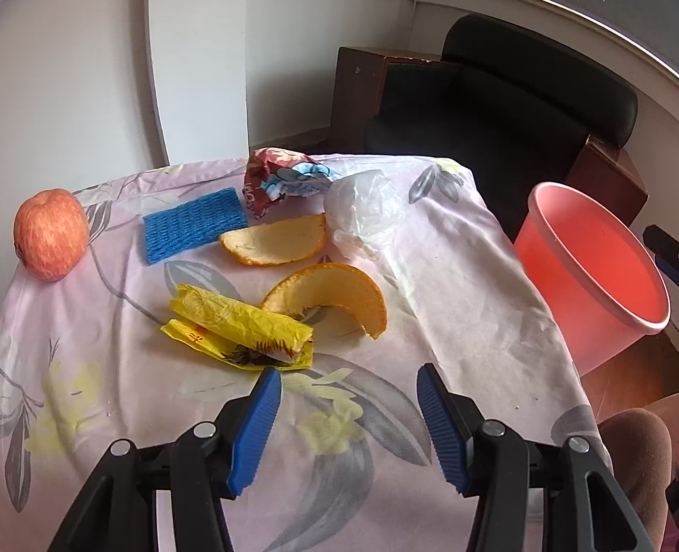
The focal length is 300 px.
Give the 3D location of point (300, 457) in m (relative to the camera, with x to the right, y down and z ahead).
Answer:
(-0.021, 0.093, 0.137)

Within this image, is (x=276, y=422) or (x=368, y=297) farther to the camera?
(x=368, y=297)

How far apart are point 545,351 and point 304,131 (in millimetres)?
1377

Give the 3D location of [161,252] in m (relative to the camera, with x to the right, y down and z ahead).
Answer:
(-0.139, -0.020, 0.208)

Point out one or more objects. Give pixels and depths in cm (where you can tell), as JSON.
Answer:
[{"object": "crumpled yellow wrapper", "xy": [240, 328], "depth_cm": 16.0}, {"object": "apple", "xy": [50, 234]}, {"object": "clear plastic bag", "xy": [361, 209]}, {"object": "flowered tablecloth", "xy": [452, 315], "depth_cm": 20.5}, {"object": "black armchair", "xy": [492, 108], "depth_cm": 87.7}, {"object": "red-blue wrapper", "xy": [280, 179], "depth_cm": 21.9}]

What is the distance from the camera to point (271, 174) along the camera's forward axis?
21.1 cm

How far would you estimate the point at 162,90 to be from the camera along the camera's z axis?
23.38 inches

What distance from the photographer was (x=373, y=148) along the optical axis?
2.671 ft

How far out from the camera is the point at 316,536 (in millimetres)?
107

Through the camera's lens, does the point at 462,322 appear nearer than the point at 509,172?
Yes

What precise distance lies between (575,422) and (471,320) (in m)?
0.112

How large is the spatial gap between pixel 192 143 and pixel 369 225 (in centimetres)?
82.0

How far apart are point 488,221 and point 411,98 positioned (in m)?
0.775

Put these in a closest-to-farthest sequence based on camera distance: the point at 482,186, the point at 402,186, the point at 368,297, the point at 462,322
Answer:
the point at 368,297
the point at 462,322
the point at 402,186
the point at 482,186

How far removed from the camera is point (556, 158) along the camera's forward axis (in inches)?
30.48

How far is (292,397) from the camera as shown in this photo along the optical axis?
0.159 m

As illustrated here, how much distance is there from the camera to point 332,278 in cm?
18.0

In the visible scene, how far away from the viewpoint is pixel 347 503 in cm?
12.1
